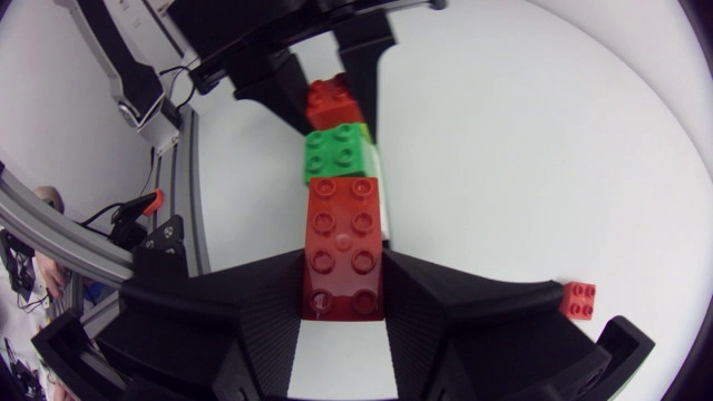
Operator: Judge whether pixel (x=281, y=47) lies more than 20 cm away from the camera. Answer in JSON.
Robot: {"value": false}
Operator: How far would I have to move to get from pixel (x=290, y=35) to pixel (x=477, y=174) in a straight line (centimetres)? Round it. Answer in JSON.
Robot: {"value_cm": 21}
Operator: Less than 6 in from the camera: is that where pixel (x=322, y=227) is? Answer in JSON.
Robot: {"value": true}
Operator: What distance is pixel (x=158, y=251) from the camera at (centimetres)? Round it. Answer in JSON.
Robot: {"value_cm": 19}
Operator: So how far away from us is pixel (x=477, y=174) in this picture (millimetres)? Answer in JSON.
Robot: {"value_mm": 227}
